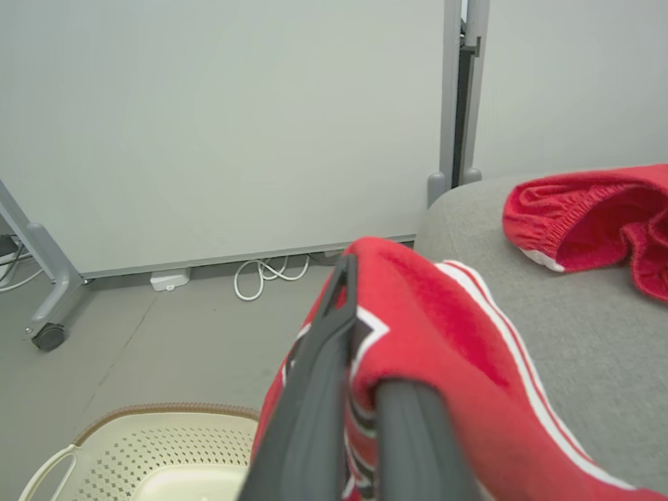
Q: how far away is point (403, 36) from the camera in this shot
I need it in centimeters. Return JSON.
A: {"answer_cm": 58.2}
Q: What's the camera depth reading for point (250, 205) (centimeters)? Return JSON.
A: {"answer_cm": 79.7}
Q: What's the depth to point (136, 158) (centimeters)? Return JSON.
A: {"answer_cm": 73.4}
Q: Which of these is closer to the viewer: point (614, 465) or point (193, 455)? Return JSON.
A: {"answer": "point (614, 465)"}
